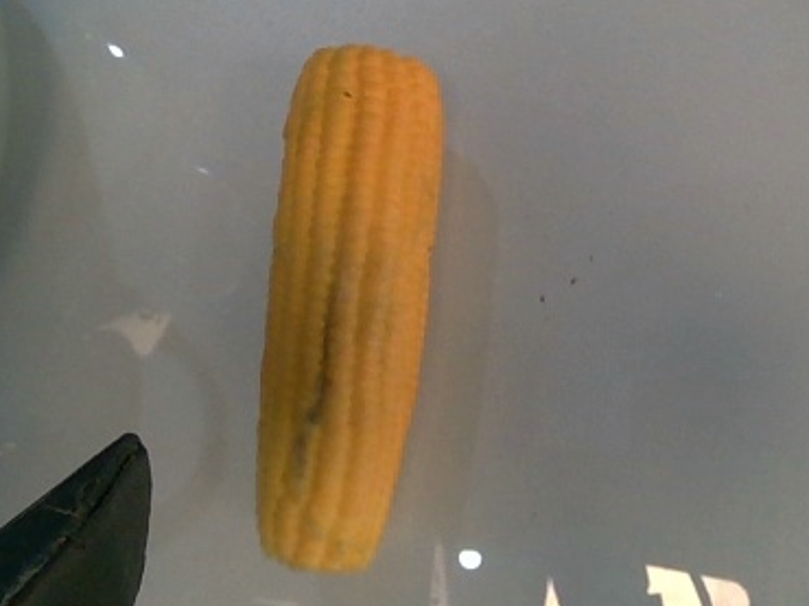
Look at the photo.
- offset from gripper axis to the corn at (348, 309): left by 3.3 centimeters, down by 6.0 centimeters
